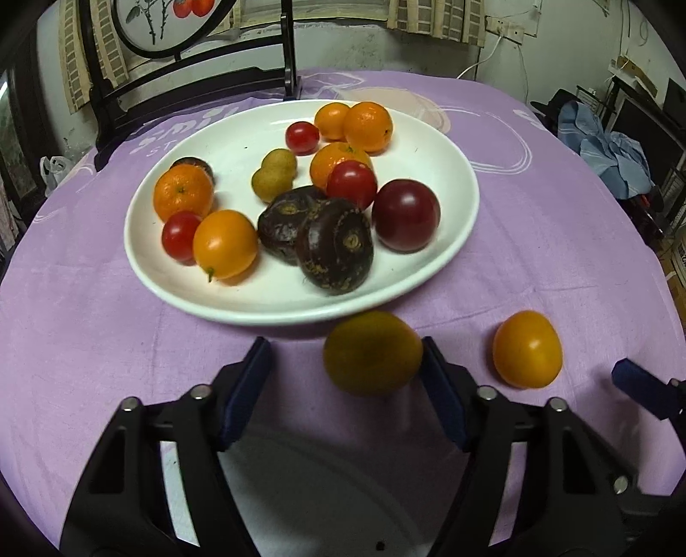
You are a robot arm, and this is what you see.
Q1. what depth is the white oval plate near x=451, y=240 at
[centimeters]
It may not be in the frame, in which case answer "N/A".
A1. about 12.1 cm

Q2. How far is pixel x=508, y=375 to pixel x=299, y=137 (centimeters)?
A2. about 22.5 cm

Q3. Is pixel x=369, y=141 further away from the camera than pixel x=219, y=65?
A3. no

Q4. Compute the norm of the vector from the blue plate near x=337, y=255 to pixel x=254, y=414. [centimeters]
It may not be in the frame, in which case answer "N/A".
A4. N/A

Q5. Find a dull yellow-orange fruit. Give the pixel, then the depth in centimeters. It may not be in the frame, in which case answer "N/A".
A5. x=371, y=352, 9.4 cm

